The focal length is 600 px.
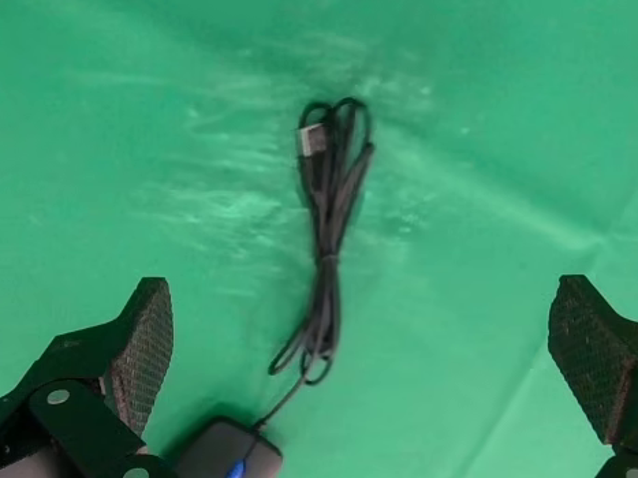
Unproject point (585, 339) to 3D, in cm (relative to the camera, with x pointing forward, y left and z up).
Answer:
(13.0, -5.9, -2.2)

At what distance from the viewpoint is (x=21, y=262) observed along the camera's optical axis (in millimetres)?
262

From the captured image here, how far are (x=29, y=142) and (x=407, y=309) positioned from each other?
0.196 m

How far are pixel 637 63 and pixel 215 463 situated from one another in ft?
0.970

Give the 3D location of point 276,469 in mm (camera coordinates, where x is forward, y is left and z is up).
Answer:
(316, 23, -124)

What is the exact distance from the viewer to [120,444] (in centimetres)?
8.7

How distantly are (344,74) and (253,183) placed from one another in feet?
0.210

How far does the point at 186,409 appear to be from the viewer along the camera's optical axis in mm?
304

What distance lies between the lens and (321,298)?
295 mm

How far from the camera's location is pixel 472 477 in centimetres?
36.6

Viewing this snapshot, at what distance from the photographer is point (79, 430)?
0.090 meters

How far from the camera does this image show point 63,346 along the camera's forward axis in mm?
114

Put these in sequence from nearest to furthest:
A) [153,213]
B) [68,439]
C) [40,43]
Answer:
1. [68,439]
2. [40,43]
3. [153,213]

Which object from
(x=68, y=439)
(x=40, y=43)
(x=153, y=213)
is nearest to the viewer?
(x=68, y=439)

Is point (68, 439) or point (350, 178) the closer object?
point (68, 439)

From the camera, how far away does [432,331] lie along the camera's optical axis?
325mm

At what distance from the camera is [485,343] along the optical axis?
0.336 metres

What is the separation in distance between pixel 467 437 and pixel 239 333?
160mm

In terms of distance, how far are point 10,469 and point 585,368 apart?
0.114m

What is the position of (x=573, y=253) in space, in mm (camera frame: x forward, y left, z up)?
(330, -142, -8)

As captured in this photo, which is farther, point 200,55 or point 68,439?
point 200,55

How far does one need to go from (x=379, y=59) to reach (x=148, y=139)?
10.8 cm

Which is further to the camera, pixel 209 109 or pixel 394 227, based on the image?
pixel 394 227
